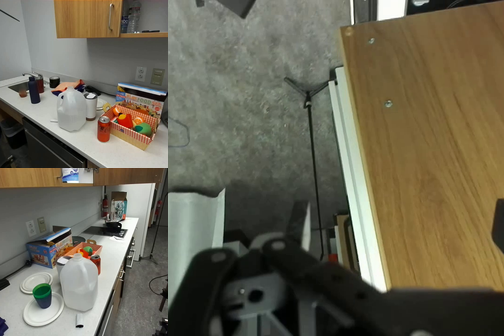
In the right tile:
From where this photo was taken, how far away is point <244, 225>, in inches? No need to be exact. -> 183 in
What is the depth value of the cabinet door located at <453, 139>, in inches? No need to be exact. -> 14 in
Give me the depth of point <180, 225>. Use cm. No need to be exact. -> 358 cm
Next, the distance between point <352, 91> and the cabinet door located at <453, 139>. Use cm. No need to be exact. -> 12 cm
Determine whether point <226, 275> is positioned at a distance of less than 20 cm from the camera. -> Yes
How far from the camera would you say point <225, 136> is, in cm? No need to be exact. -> 301 cm
